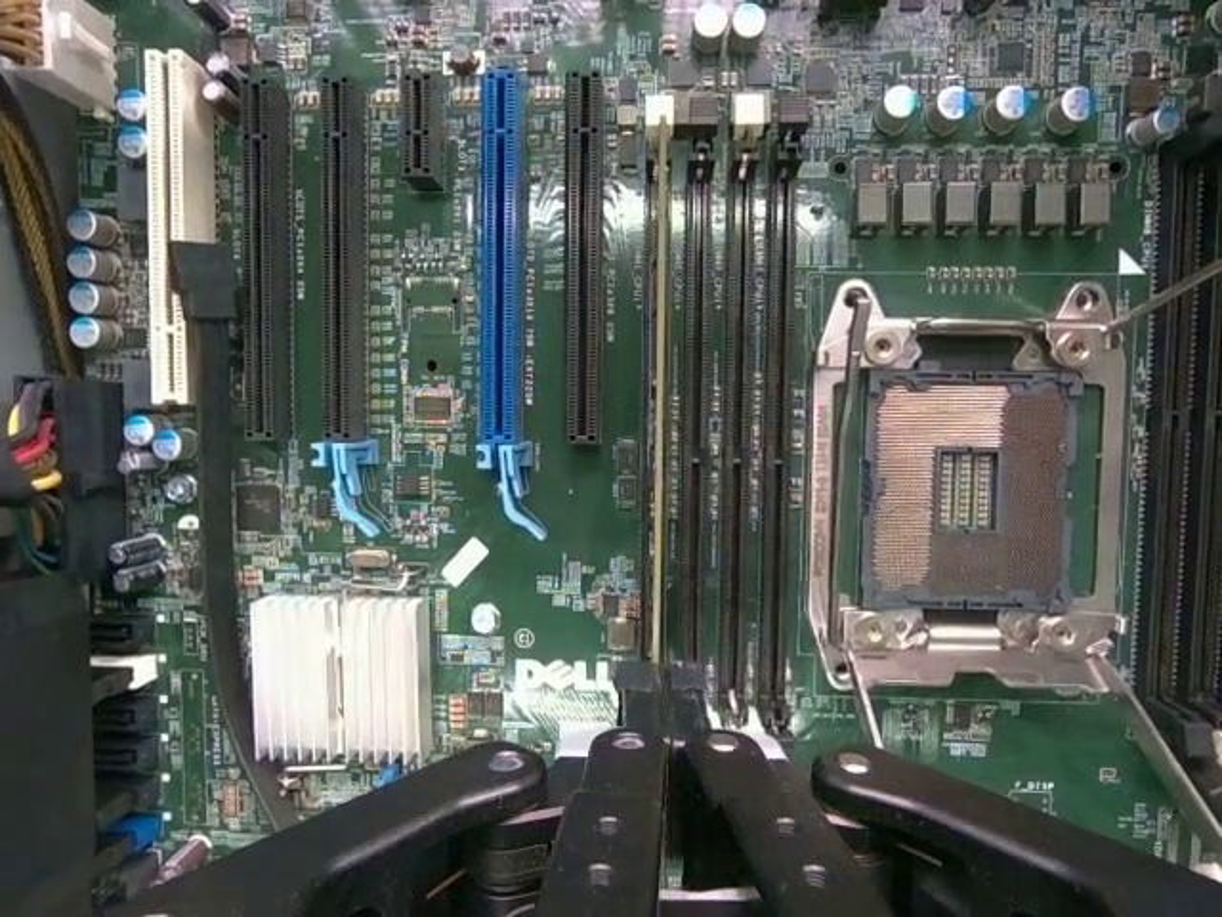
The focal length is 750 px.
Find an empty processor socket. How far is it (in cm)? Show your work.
Pixel: (967, 490)
Edge pixels: (969, 375), (969, 606)
Apparent span = 606 - 375 = 231 px
Actual span ≈ 5.7 cm
Depth = focal length · actual span / apparent span = 750 · 5.7 / 231 = 18.5 cm
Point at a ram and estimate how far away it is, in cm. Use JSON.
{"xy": [659, 383], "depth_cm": 18.7}
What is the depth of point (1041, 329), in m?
0.180
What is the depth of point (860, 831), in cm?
9.7
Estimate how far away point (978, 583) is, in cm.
18.7
